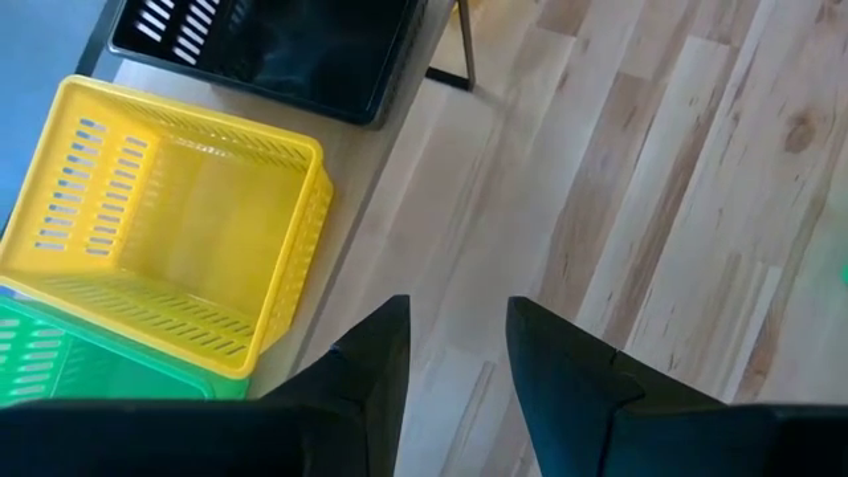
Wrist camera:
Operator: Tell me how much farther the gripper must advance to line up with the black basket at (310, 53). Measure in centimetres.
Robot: 20.2 cm.
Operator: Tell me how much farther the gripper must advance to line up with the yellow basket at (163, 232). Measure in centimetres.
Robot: 16.4 cm.
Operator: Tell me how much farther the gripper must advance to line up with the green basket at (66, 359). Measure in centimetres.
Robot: 13.4 cm.
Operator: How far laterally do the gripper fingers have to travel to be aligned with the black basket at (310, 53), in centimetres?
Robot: 8.6 cm left.
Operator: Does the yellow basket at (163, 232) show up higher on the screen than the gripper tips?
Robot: Yes.
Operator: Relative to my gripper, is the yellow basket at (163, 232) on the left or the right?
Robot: Left.
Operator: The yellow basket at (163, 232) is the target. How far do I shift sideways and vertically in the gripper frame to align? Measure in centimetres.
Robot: 18.1 cm left; 3.3 cm down.
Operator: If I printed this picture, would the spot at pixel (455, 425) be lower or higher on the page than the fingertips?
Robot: Lower.
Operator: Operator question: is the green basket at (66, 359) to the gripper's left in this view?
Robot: Yes.
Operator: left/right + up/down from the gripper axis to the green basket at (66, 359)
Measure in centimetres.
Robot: 24.3 cm left; 10.9 cm down.
